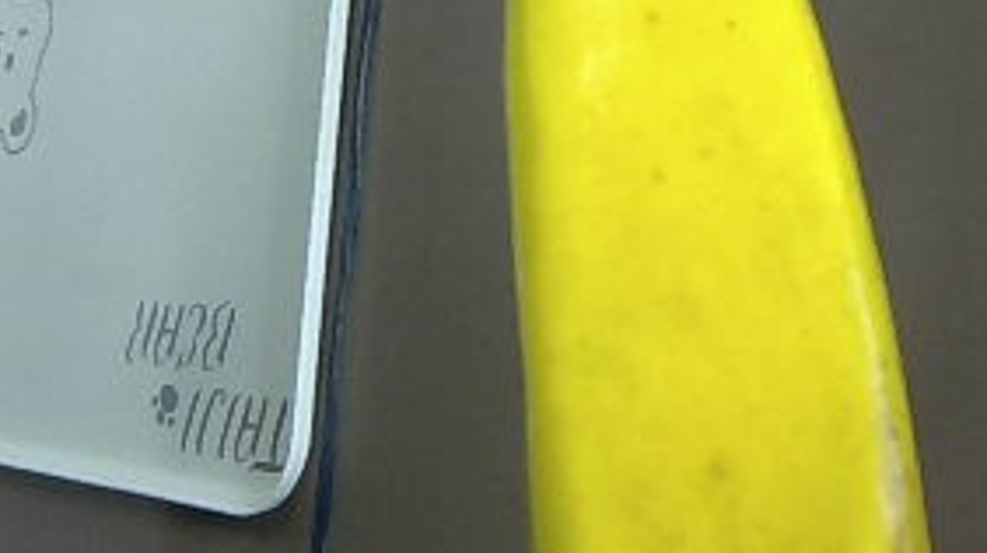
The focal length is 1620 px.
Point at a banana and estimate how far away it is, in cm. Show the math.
Pixel: (733, 547)
Opposite edges: (524, 334), (887, 307)
Apparent size = √((887 − 524)² + (334 − 307)²) = 364 px
True size ≈ 3.4 cm
Depth = focal length × true size ÷ apparent size = 1620 × 3.4 ÷ 364 = 15.1 cm
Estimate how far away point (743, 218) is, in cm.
15.0
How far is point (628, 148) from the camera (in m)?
0.153
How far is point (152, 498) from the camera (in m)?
0.728
